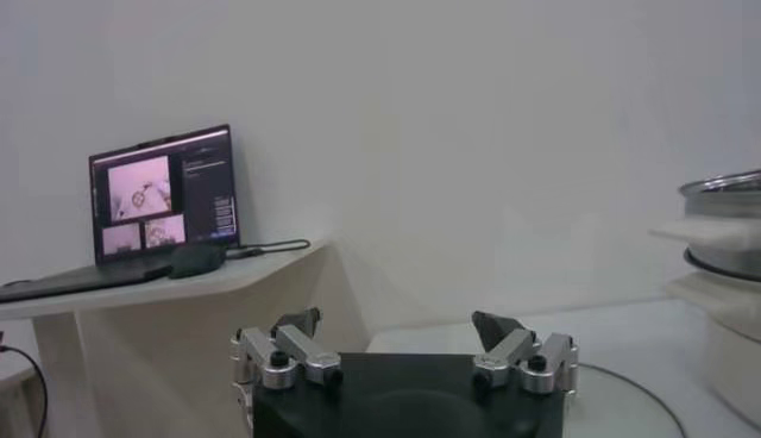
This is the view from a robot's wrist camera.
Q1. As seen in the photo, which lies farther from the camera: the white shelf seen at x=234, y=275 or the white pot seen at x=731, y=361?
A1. The white shelf

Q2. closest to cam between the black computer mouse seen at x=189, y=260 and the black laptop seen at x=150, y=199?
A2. The black computer mouse

